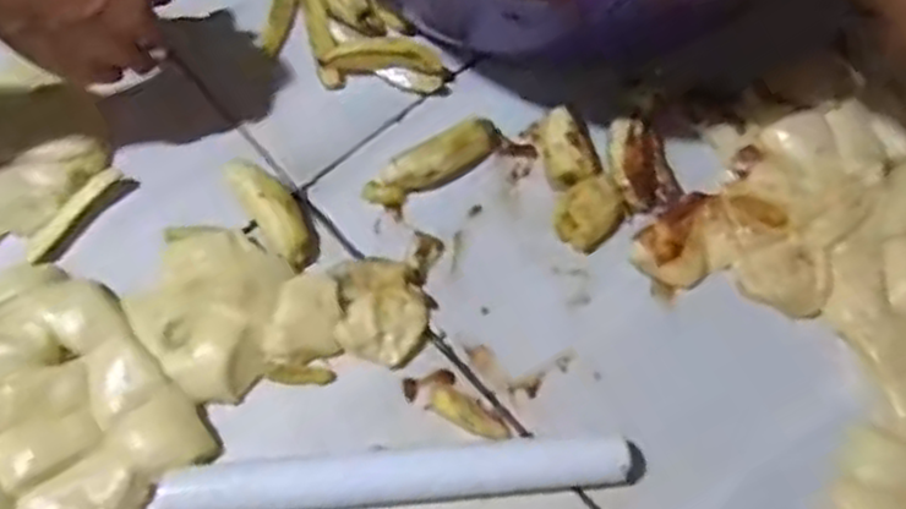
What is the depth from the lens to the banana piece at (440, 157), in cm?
50.8
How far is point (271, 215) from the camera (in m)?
0.481
